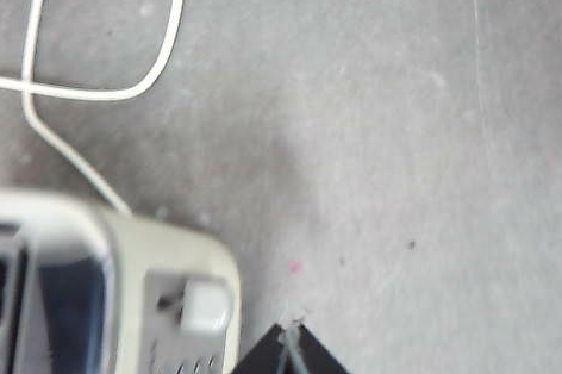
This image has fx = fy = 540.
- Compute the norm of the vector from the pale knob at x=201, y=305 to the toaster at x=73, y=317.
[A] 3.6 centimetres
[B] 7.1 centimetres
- B
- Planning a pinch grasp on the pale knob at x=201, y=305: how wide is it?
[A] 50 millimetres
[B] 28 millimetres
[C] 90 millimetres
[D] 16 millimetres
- B
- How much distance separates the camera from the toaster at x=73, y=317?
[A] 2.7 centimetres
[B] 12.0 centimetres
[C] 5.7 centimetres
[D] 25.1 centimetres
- D
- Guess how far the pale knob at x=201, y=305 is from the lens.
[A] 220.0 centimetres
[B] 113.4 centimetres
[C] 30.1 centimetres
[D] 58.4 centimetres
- C
